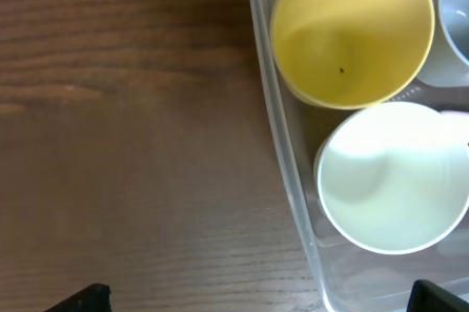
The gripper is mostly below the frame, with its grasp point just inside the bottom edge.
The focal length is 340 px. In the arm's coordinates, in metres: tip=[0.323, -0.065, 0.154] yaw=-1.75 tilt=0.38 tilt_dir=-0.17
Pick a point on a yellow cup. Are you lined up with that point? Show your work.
Yellow cup: pixel (340, 47)
Where the gripper would land: (252, 207)
Offset right in the image ≈ 0.060 m
Offset up in the image ≈ 0.113 m
Image right, in the arm's axes = (cos(yaw), sin(yaw)) = (cos(-1.75), sin(-1.75)) = (-0.178, -0.984)
Image up, in the arm's axes = (-sin(yaw), cos(yaw)) = (0.984, -0.178)
Move = offset right × image right + offset up × image up = 0.060 × (-0.178, -0.984) + 0.113 × (0.984, -0.178) = (0.101, -0.079) m
Target = tip + move = (0.323, -0.065) + (0.101, -0.079) = (0.424, -0.144) m
Length of the move = √(0.101² + (-0.079)²) = 0.128 m
Lined up (within 0.02 m)? 0.128 ≥ 0.02, so no
